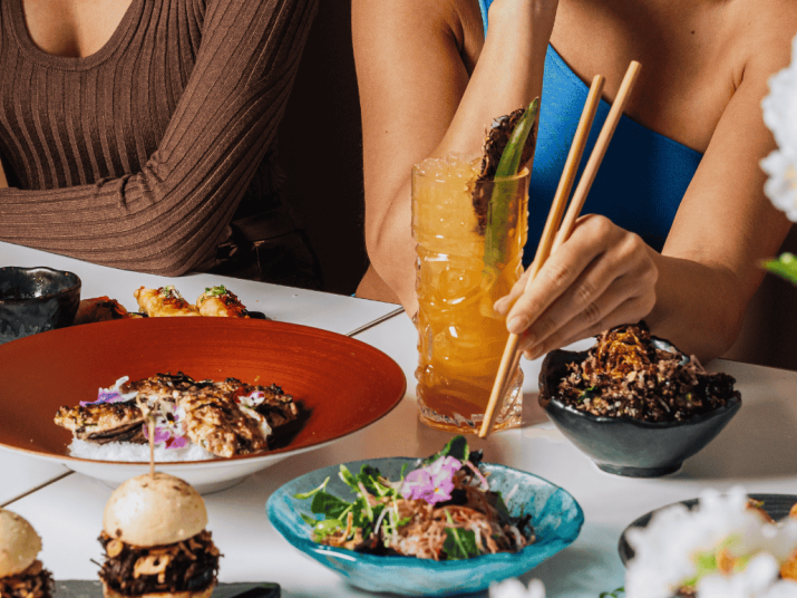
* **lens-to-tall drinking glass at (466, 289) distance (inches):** 35
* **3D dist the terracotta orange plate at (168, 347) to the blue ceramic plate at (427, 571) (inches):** 14
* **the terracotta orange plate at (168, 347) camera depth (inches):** 39
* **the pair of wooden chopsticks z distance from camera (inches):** 33
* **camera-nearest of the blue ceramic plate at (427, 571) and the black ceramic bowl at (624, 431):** blue ceramic plate
